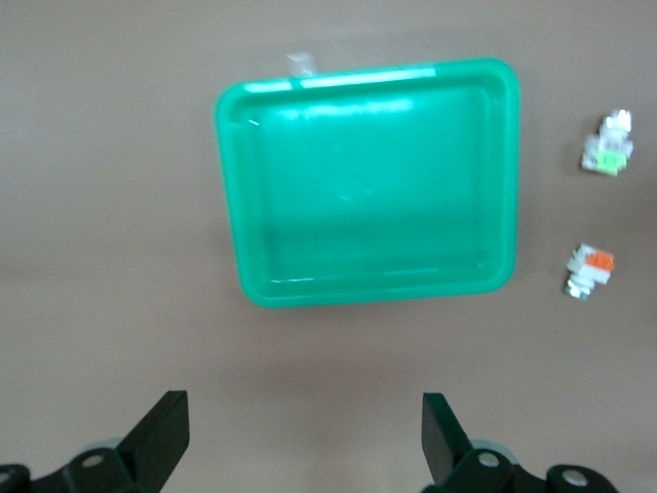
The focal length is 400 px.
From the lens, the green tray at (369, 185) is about 48.4 cm away.
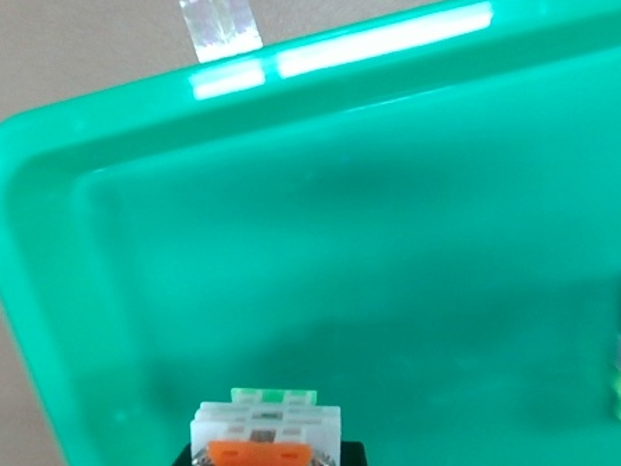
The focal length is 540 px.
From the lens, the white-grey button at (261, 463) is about 11.8 cm away.
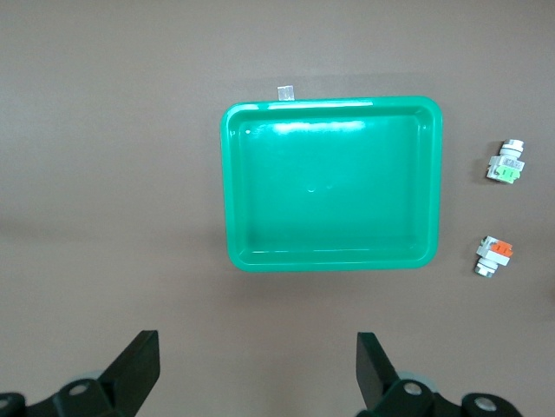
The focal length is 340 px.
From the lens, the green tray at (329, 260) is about 54.8 cm away.
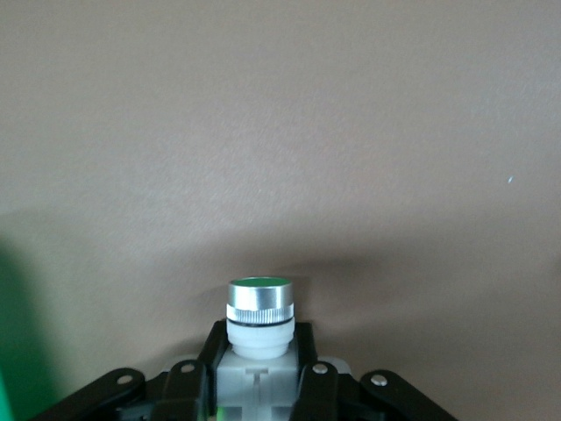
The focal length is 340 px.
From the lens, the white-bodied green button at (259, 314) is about 12.8 cm away.
